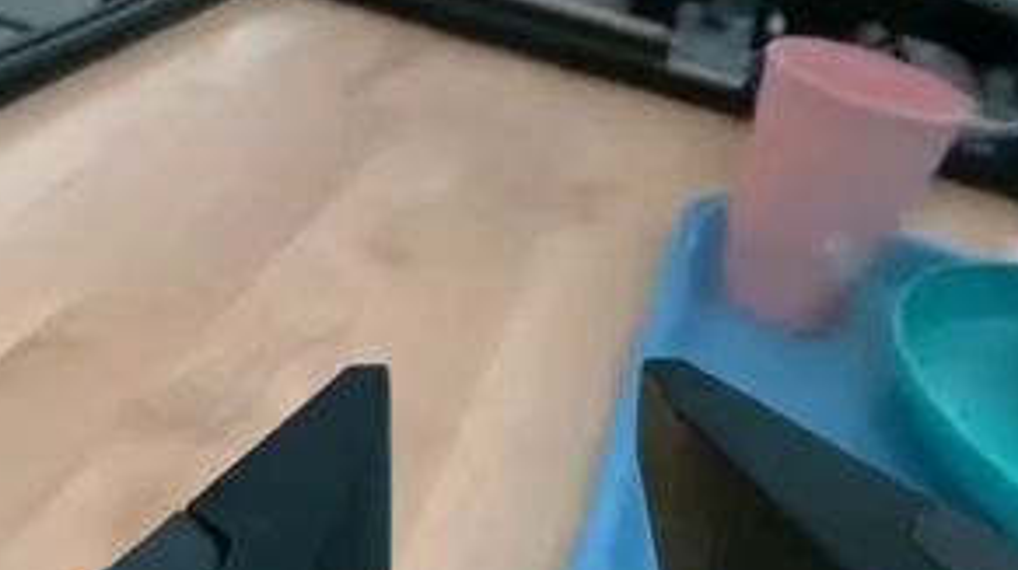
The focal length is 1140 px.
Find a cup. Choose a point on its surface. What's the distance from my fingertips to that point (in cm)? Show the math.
Where the fingertips would meet: at (506, 398), depth ≈ 11.0 cm
Cup: at (855, 124), depth ≈ 42.8 cm
Ahead = object depth − fingertip depth = 42.8 − 11.0 = 31.8 cm
Right of the fingertips ≈ 16.2 cm
Down from the fingertips ≈ -4.8 cm
Total distance = √(ahead² + right² + down²) = √(31.8² + 16.2² + (-4.8)²) = 36.0 cm
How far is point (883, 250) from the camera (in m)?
0.469
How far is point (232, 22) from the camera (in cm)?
70.8
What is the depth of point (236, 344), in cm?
39.9
